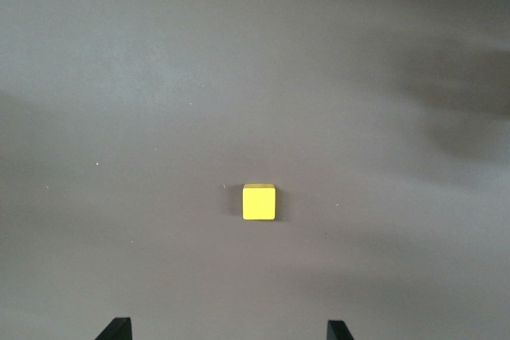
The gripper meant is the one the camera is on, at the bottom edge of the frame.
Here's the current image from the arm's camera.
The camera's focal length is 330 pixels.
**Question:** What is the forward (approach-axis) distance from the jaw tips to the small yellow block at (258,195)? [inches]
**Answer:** 14.0 inches.

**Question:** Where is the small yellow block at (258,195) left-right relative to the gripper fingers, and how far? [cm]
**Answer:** 2.1 centimeters right.

